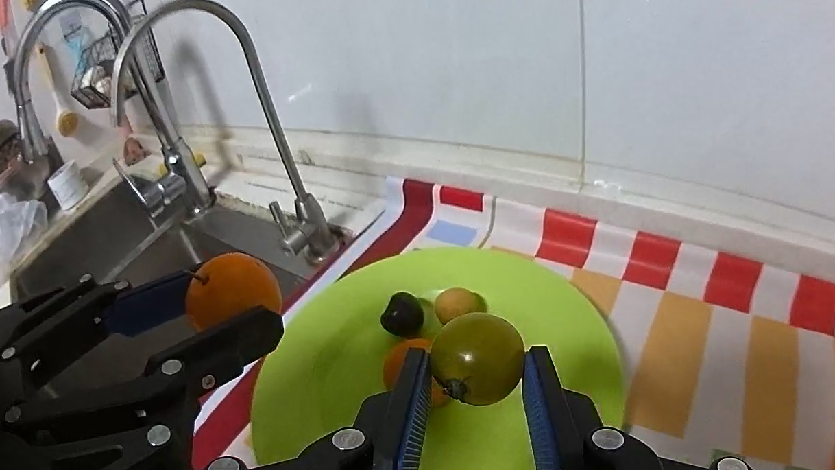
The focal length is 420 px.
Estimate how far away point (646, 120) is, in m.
0.261
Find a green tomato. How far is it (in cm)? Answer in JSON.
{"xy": [477, 367], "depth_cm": 11.2}
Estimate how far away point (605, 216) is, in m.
0.307
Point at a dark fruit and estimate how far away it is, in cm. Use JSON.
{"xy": [403, 313], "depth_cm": 25.9}
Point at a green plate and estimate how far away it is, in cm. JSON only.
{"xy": [559, 315], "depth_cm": 25.6}
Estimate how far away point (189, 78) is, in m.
0.487
